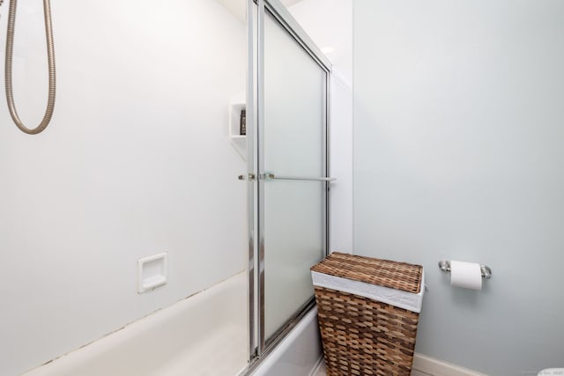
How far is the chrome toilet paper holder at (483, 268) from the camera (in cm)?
126.1
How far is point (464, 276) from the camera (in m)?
1.213
